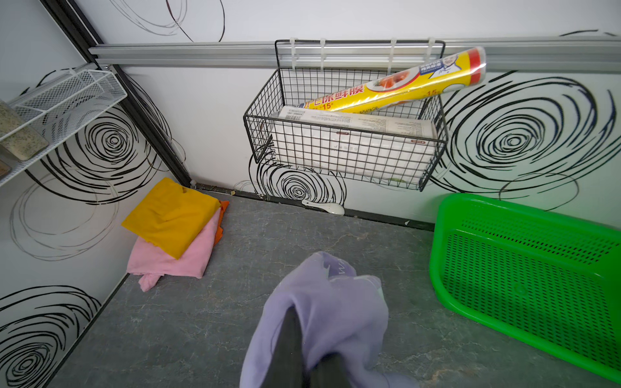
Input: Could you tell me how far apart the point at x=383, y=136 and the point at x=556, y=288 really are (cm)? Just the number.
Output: 53.1
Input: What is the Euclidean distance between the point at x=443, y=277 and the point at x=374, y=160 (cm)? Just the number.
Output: 37.2
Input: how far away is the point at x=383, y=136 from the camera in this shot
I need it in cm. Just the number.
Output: 26.6
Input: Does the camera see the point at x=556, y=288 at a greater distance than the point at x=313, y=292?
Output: Yep
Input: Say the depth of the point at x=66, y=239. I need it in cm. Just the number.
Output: 51.7
